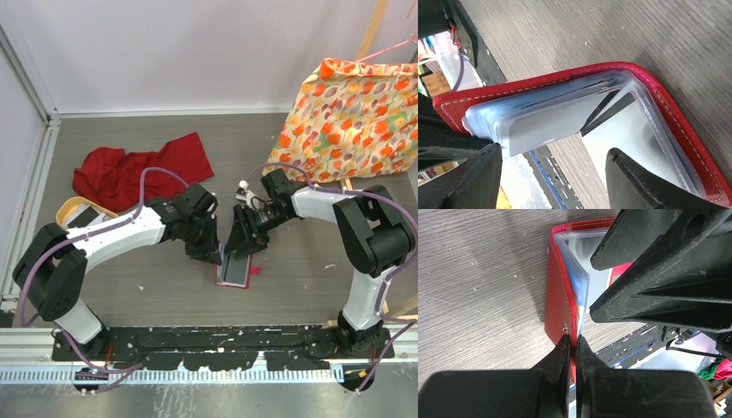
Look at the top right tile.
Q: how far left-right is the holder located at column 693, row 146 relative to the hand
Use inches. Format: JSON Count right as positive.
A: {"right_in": 2.3}
